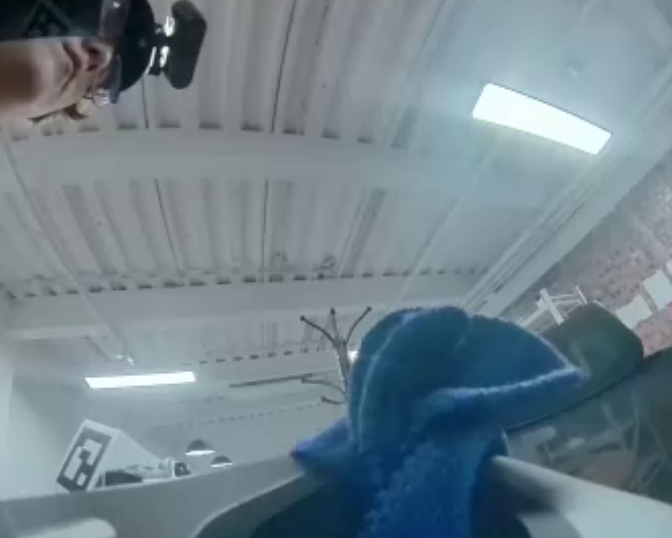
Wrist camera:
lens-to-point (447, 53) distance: 1.56m
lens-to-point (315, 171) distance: 1.88m
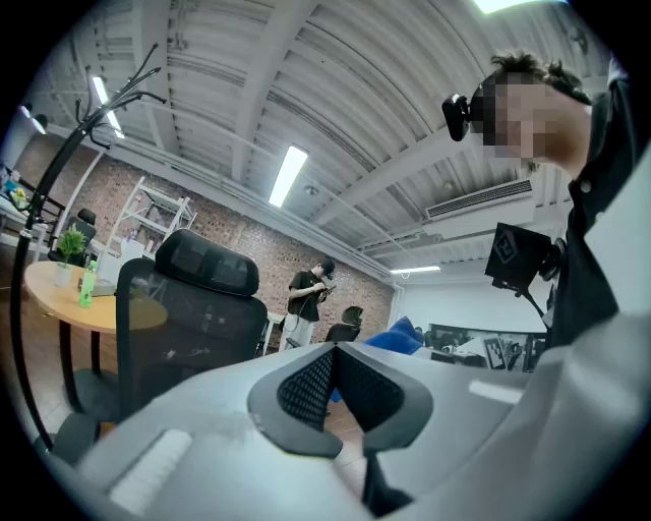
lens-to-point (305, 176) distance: 1.88m
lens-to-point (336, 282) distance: 3.63m
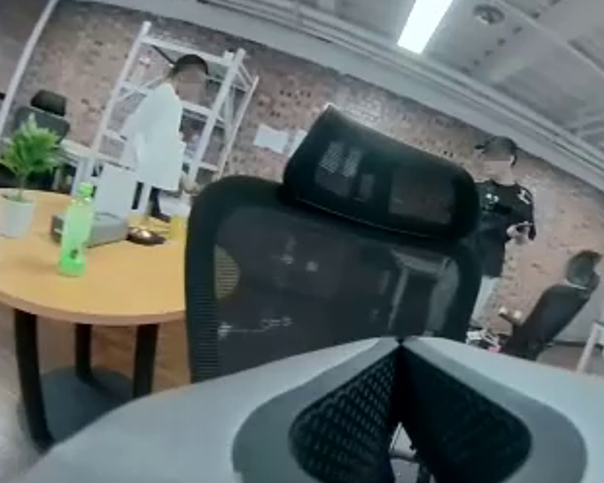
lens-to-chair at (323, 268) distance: 0.42m
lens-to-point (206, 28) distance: 2.64m
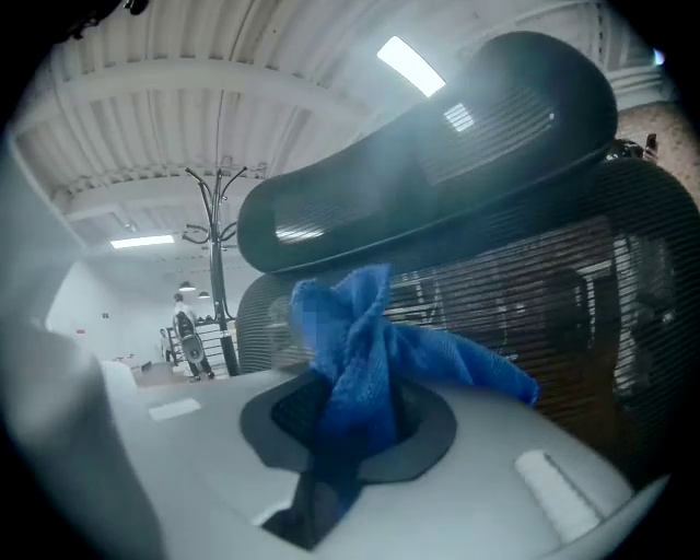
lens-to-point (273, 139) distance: 1.51m
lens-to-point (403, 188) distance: 0.11m
